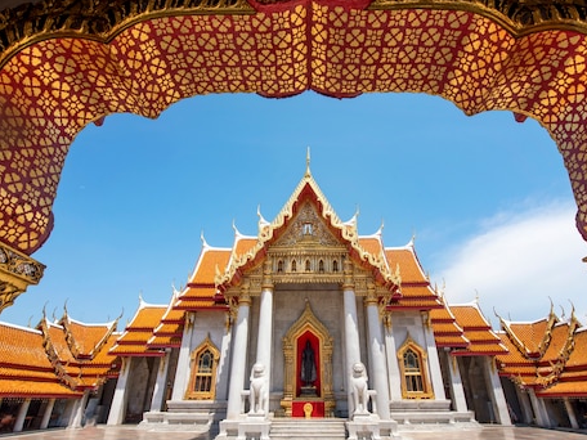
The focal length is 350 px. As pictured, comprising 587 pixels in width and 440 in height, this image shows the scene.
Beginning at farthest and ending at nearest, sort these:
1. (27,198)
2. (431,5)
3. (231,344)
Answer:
(231,344), (27,198), (431,5)

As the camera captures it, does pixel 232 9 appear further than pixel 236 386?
No

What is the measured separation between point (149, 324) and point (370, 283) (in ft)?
46.0

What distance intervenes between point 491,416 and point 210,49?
21.6 metres

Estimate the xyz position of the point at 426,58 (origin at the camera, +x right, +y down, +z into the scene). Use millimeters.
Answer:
(1048, -1251, 2716)

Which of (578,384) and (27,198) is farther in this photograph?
(578,384)

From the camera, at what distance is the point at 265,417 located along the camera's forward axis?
9489mm

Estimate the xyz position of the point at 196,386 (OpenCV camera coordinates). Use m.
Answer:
(-3.95, 6.89, 14.24)

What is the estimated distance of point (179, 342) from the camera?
16.2 m

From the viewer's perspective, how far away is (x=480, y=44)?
2481 mm

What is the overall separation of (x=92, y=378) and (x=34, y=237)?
19.9 m

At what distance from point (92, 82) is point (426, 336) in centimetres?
1464

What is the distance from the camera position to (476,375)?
18072mm

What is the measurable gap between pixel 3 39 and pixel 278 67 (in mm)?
1789

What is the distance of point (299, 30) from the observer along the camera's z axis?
2.58m

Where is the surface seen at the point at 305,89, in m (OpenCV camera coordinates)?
(0.12, -1.15, 3.13)

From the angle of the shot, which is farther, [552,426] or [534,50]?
[552,426]

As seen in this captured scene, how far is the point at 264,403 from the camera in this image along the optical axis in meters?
9.57

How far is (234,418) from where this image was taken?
982 cm

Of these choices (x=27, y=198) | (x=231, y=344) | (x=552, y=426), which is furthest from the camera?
(x=552, y=426)

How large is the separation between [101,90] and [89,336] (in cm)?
2401

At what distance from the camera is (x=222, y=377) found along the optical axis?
13.6 m

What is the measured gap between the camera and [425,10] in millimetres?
2346
